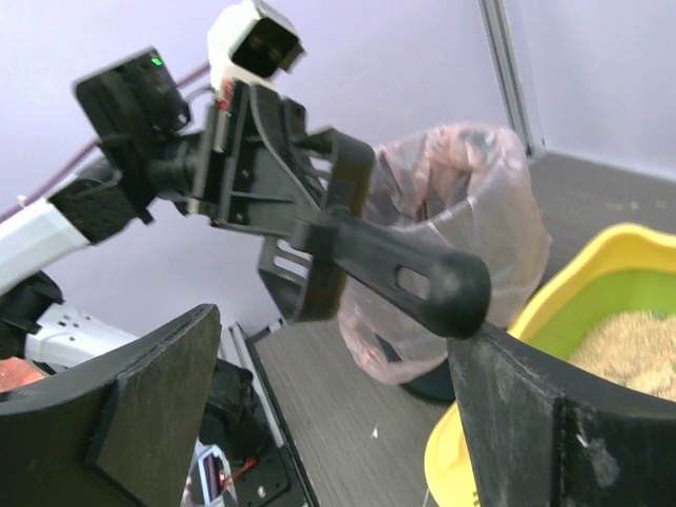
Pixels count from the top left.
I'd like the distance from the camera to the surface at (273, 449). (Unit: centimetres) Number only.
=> 61.6
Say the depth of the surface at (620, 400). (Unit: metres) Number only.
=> 0.071
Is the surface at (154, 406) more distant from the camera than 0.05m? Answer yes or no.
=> Yes.
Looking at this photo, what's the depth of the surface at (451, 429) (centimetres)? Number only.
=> 42.4
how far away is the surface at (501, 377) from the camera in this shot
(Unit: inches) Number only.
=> 3.9
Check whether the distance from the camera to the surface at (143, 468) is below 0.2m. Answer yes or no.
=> Yes.
